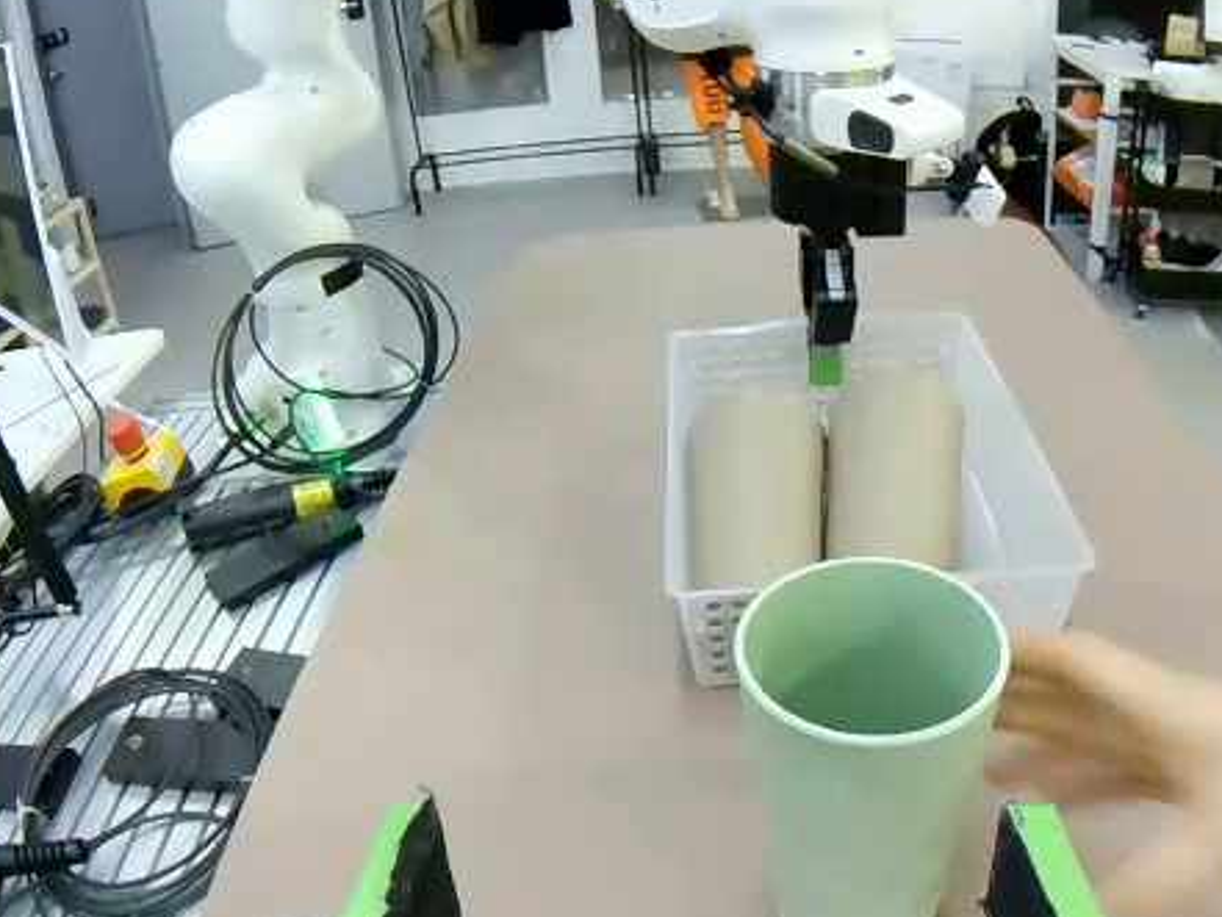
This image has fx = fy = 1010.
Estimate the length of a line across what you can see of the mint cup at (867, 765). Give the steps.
Actual size ~ 7.2 cm
Edges: (763, 782), (988, 746)
Apparent size = sqrt((988 - 763)**2 + (782 - 746)**2) = 228 px
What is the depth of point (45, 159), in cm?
378.0
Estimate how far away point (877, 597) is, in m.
0.344
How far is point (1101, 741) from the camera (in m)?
0.357
